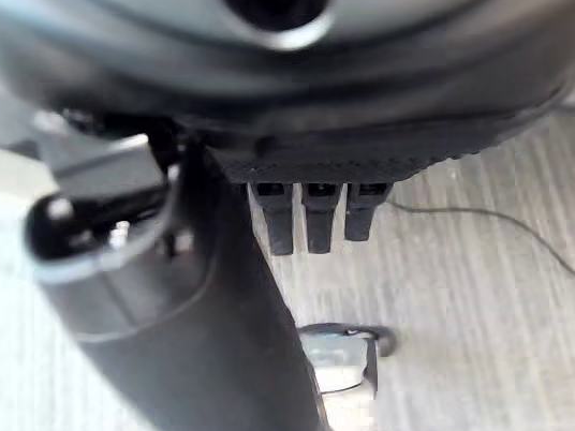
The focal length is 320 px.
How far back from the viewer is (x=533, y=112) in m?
0.068

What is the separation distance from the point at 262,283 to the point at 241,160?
31 millimetres

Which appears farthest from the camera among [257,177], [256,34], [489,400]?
[489,400]

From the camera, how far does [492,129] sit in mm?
69

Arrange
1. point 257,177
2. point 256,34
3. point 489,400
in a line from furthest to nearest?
point 489,400 → point 257,177 → point 256,34

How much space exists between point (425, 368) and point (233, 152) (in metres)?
0.704

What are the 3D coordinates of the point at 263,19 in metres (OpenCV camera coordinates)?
(-0.004, -0.031, 0.051)

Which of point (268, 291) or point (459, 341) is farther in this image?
point (459, 341)

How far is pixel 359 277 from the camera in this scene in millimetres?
687

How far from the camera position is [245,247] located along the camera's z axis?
66 millimetres

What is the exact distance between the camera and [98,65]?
4.9 cm

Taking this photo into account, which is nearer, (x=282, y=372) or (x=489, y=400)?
(x=282, y=372)

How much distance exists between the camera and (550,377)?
0.593 m

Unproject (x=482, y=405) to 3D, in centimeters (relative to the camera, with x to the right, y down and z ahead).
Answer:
(37.4, 36.6, 60.2)

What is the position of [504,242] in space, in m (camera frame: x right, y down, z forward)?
(0.456, 0.058, 0.653)

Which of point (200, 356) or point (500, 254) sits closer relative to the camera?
point (200, 356)

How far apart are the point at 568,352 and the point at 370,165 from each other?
30.87 inches

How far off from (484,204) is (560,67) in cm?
71.0

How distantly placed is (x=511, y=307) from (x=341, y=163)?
727 millimetres

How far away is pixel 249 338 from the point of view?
0.222 ft

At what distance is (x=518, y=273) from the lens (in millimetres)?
639

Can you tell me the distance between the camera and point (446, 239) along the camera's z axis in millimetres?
670

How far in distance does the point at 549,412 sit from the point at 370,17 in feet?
2.701
